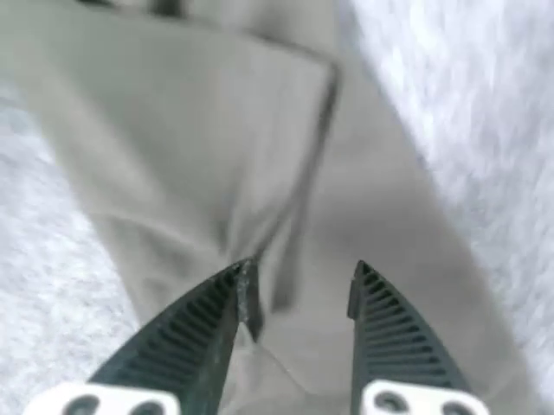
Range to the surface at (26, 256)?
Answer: around 17.7cm
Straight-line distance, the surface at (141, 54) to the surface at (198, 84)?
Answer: around 2.3cm
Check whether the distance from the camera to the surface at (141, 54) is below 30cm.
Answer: yes
